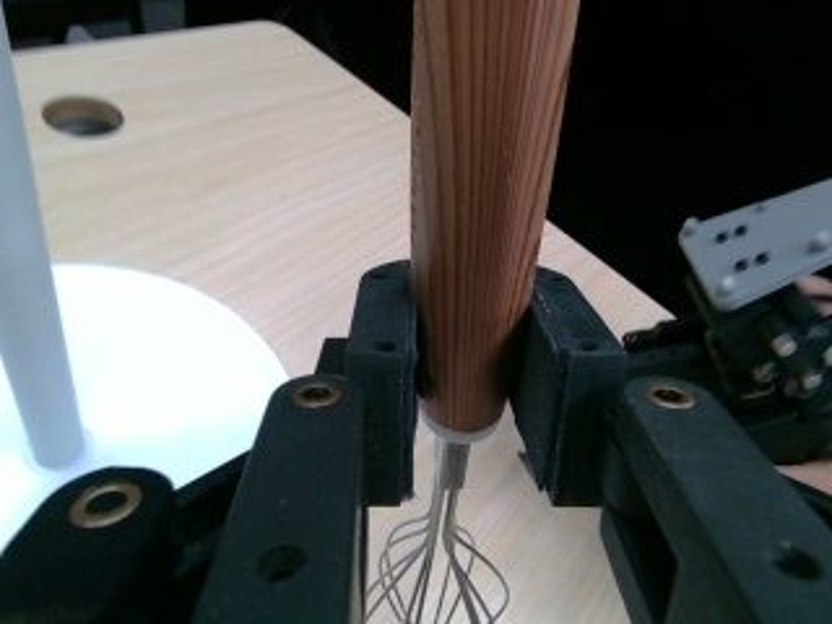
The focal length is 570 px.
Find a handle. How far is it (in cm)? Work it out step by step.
Position in the image: (487, 196)
Opposite edges: (411, 212), (543, 219)
Size in the image = sqrt((543 - 411)^2 + (219 - 212)^2) = 132 px
Actual size: about 2.0 cm
Depth = focal length * actual size / size in the image = 570 * 2.0 / 132 = 8.6 cm
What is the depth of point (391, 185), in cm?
45.6
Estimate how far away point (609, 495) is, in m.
0.081
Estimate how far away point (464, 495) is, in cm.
29.7
